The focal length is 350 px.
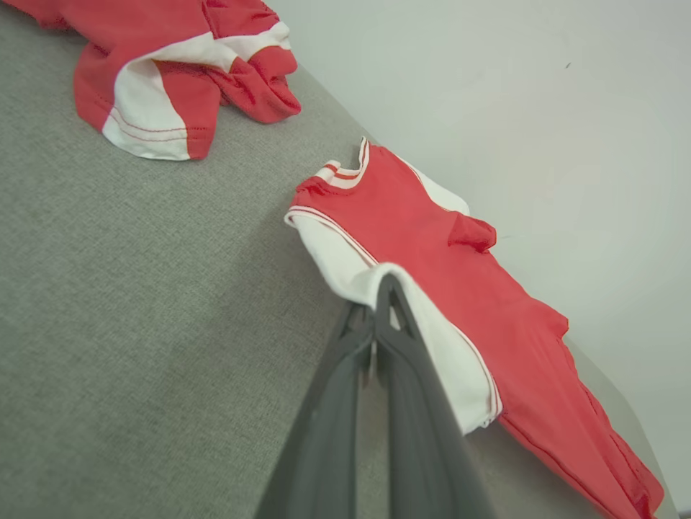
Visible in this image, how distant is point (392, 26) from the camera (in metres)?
0.504

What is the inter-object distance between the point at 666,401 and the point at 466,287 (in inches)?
34.33

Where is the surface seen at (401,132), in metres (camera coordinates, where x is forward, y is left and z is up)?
(0.586, -0.093, 0.213)

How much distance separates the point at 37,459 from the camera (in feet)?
0.380

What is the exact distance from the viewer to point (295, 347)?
18.5 centimetres

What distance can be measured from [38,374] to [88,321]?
0.024m

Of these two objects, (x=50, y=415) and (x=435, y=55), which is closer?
(x=50, y=415)

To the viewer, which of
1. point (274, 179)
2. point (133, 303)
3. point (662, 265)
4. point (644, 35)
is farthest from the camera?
point (662, 265)

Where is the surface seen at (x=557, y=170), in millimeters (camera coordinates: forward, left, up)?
(565, -355, 149)

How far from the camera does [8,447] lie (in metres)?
0.113

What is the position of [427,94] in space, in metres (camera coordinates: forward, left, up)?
(0.545, -0.128, 0.262)

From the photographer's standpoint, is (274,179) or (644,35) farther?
(644,35)

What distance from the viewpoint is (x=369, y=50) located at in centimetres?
52.9

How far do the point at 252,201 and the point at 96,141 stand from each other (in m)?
0.083

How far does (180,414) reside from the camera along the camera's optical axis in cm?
14.7

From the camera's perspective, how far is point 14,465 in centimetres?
11.2

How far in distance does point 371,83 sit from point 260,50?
13.35 inches

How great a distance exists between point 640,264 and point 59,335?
0.822m

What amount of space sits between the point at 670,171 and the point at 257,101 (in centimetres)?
65.4

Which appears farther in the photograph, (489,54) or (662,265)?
(662,265)

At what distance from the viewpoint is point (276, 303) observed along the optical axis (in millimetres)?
193

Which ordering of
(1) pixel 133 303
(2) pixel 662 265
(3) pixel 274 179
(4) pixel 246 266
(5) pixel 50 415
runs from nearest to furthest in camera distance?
(5) pixel 50 415 → (1) pixel 133 303 → (4) pixel 246 266 → (3) pixel 274 179 → (2) pixel 662 265

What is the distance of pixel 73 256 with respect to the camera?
0.151 meters
